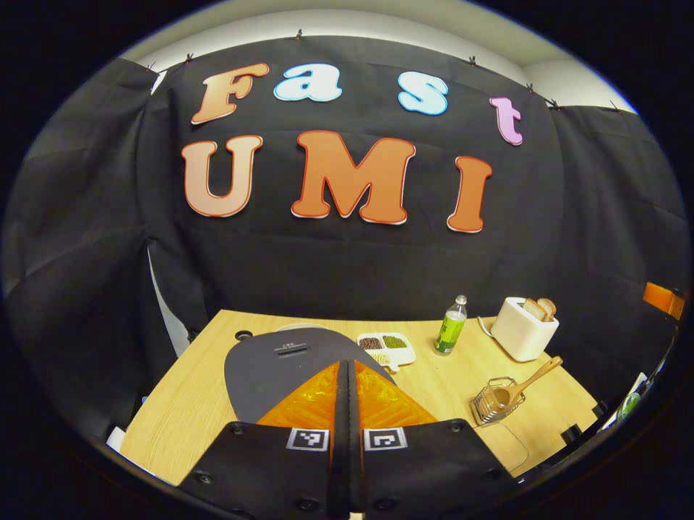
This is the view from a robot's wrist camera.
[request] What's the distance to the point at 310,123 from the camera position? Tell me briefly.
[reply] From where the picture was taken, the point at 310,123 is about 0.599 m away.
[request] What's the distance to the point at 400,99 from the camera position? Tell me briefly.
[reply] From where the picture was taken, the point at 400,99 is about 0.579 m away.
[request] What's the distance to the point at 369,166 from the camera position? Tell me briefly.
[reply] From where the picture was taken, the point at 369,166 is about 0.649 m away.
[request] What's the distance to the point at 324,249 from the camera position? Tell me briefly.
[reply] From where the picture was taken, the point at 324,249 is about 0.744 m away.
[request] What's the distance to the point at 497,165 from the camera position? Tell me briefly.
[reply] From where the picture was taken, the point at 497,165 is about 0.664 m away.
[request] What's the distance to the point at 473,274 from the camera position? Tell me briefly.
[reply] From where the picture was taken, the point at 473,274 is about 0.803 m away.
